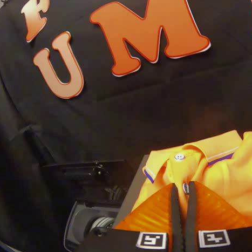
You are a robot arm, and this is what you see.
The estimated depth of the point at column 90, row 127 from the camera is 913 millimetres.
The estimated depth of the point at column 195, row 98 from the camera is 602 millimetres.
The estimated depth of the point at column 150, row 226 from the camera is 85 millimetres.
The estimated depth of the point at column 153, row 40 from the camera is 523 millimetres.
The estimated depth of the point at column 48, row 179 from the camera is 987 millimetres.
